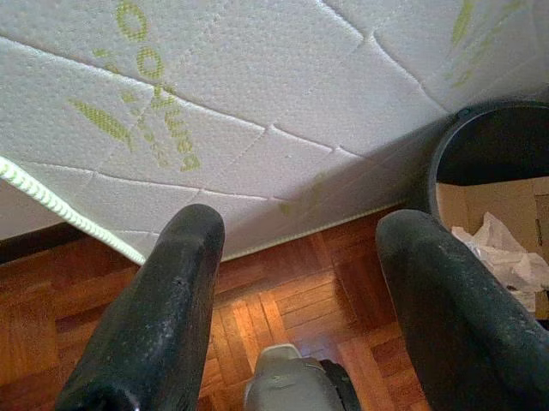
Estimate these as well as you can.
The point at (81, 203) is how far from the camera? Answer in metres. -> 0.319 m
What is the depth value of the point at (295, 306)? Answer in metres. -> 0.627 m
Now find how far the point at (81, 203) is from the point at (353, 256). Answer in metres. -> 0.479 m
